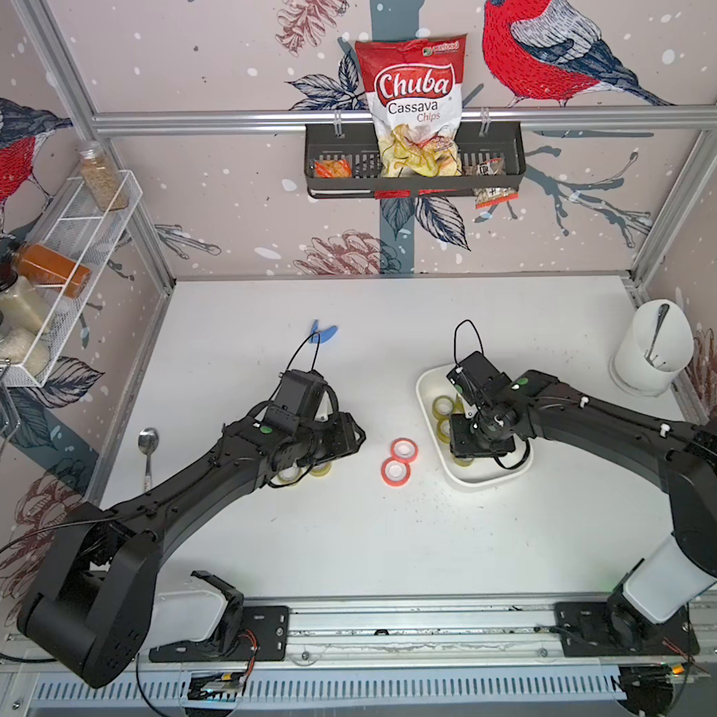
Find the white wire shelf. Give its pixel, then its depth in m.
(61, 270), 0.733 m
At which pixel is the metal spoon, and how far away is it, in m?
(149, 440), 0.940 m
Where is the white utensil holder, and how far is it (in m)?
(657, 343), 0.974 m
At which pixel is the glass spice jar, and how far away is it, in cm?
(102, 183), 86.5 cm
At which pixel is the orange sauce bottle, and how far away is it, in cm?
(38, 265), 72.2 cm
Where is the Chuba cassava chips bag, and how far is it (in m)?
(414, 85), 0.817 m
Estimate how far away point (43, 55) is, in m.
0.827
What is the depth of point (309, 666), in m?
0.723
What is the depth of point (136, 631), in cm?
43.3
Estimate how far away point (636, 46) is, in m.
0.879
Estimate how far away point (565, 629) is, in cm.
73.9
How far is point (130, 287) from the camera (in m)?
1.121
